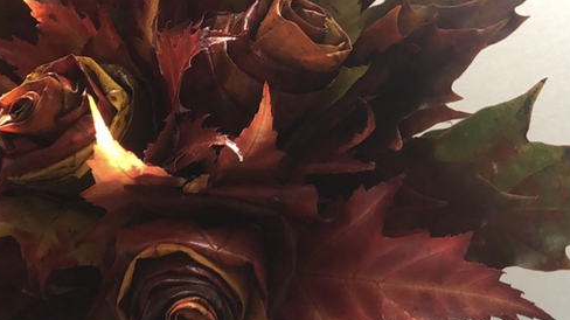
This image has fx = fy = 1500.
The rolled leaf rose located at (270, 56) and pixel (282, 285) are 79 millimeters apart.
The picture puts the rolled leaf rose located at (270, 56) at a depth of 525 millimeters.
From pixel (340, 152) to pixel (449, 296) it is 65 millimeters.
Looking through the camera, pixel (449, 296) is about 503 millimeters away.
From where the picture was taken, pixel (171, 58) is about 523 millimeters away.
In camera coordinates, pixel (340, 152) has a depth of 537 millimeters.
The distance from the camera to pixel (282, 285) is 515 millimeters.
